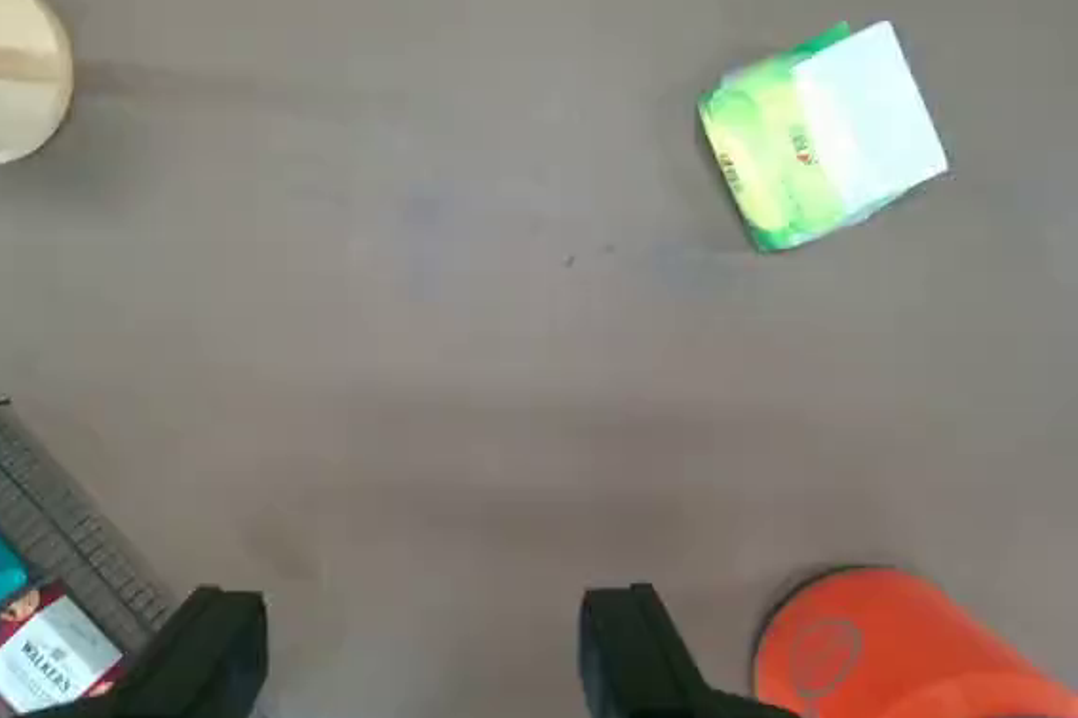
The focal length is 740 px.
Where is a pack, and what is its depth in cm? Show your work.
Location: (818, 135)
Endpoints: (785, 52), (860, 219)
Apparent size = sqrt((860 - 785)^2 + (219 - 52)^2) = 183 px
True size ≈ 12.7 cm
Depth = focal length * true size / apparent size = 740 * 12.7 / 183 = 51.4 cm
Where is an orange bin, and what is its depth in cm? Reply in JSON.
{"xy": [898, 667], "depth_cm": 47.5}
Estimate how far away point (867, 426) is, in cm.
59.4
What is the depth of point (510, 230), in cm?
58.9
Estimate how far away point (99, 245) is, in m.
0.61
